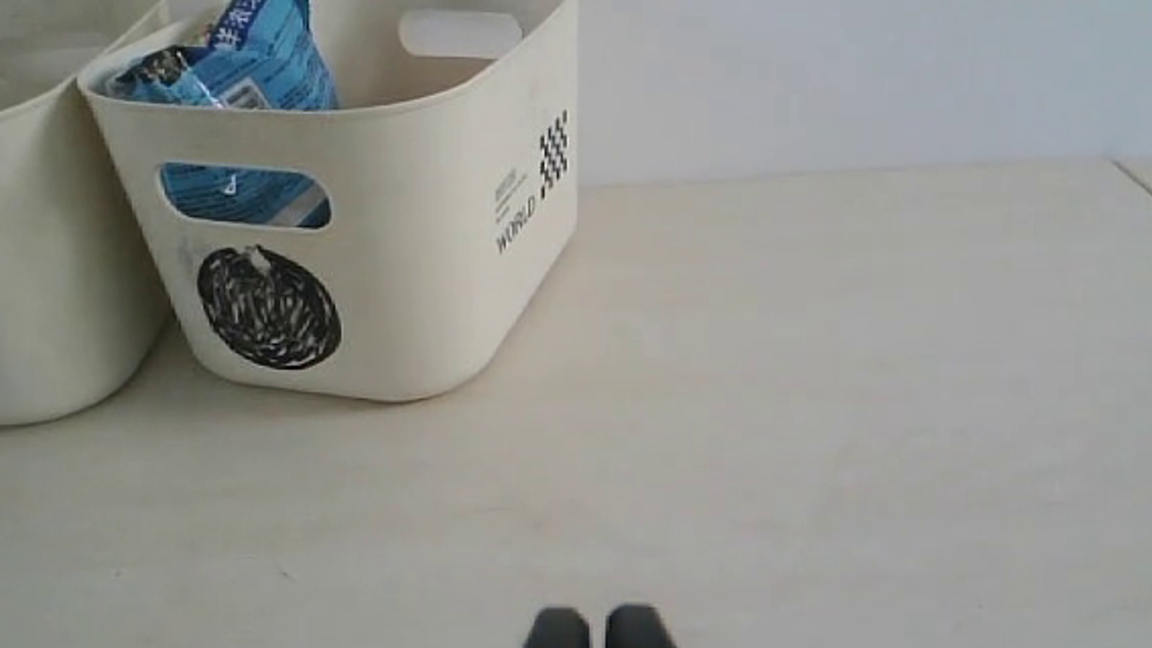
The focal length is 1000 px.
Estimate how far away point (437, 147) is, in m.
0.40
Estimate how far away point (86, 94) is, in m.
0.40
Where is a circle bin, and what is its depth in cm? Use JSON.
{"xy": [431, 269], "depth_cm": 43.1}
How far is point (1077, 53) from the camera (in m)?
0.63
